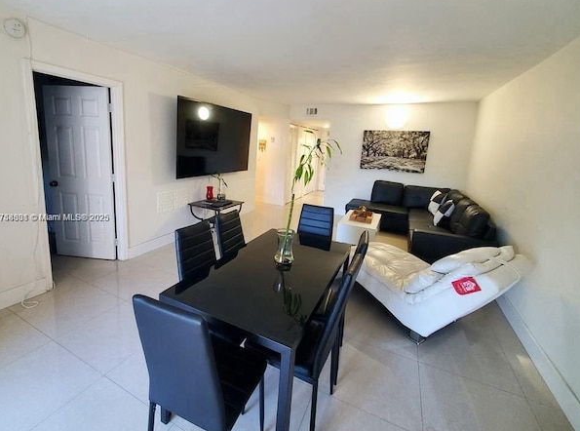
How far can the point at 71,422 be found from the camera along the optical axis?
1525 millimetres

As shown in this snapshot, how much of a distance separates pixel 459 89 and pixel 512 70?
1.05m

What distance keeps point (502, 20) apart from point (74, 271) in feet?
15.2

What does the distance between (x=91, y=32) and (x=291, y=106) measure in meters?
4.62

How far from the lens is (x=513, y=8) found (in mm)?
1876

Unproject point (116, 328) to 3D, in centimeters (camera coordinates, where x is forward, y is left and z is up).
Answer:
(228, 140, -91)

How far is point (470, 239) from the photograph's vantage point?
11.0 ft

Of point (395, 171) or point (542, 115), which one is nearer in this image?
point (542, 115)

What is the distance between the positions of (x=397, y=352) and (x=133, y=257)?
3.26m

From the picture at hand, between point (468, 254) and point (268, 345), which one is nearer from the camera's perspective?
point (268, 345)

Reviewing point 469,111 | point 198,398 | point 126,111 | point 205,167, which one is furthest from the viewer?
point 469,111

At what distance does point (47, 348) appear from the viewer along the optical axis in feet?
6.67

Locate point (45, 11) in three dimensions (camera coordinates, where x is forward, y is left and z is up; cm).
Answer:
(232, 197, 165)

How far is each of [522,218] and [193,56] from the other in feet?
12.9

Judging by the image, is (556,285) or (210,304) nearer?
(210,304)

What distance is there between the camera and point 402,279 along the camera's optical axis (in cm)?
246

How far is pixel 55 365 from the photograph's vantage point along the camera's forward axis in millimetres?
1898

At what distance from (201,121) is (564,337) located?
14.6 ft

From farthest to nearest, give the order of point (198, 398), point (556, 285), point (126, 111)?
point (126, 111)
point (556, 285)
point (198, 398)

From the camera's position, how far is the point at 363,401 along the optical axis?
1726mm

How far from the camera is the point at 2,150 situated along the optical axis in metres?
2.37

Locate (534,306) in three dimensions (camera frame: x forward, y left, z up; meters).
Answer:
(2.26, -2.01, -0.75)

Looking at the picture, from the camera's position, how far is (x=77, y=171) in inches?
132
